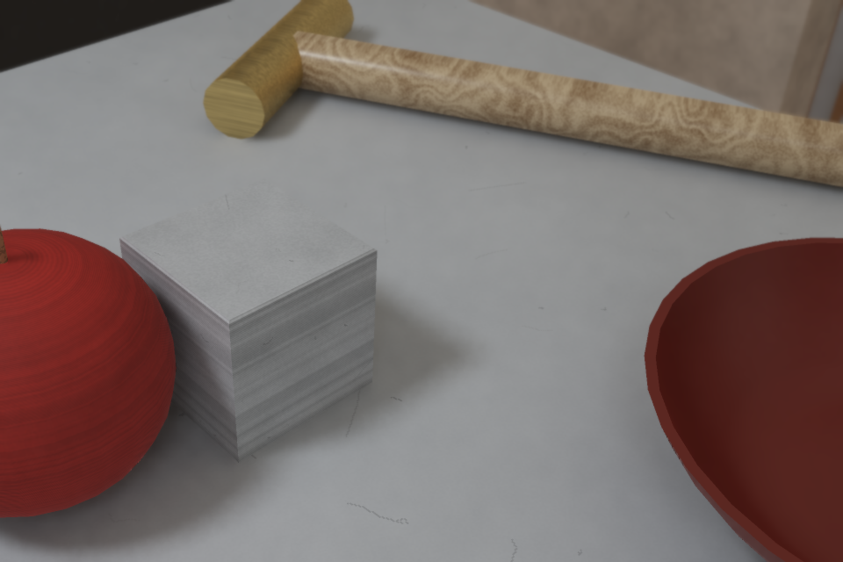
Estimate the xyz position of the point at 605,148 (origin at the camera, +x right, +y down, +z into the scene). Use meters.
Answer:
(0.078, -0.056, 0.436)

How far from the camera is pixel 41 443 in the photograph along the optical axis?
8.90 inches

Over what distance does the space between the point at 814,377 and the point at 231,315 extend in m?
0.18

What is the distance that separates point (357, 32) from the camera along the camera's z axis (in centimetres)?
52.1

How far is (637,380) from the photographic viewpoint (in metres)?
0.32

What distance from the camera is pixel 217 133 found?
1.404ft

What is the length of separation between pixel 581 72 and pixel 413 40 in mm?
86

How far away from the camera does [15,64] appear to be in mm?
578

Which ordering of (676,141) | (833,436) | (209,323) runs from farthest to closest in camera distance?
(676,141) > (833,436) > (209,323)

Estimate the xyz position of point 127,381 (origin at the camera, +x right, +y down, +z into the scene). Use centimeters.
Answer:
(-6.8, 2.3, 23.7)

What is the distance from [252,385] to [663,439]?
0.12 m

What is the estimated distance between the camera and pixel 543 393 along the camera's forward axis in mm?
309

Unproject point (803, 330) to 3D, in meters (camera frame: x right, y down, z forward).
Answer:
(0.118, 0.015, 0.317)

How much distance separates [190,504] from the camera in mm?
267

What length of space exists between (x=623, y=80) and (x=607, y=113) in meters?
0.08

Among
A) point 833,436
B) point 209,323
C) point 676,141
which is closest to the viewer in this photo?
point 209,323

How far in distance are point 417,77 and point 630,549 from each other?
23.9 cm

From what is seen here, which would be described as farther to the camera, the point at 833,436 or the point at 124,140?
the point at 124,140

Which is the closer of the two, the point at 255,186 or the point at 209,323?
the point at 209,323

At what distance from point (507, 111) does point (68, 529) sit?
0.25 metres

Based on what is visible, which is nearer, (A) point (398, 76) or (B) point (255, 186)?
(B) point (255, 186)

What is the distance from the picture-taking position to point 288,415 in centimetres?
28.5

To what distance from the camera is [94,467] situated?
0.24m
